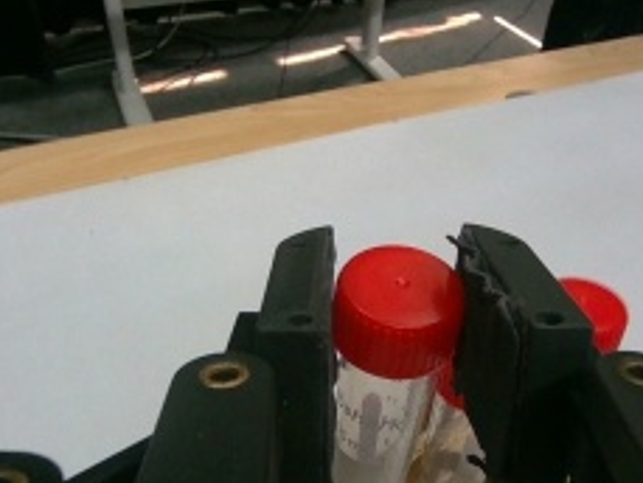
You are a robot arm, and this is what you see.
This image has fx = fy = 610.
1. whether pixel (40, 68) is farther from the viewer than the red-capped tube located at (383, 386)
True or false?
true
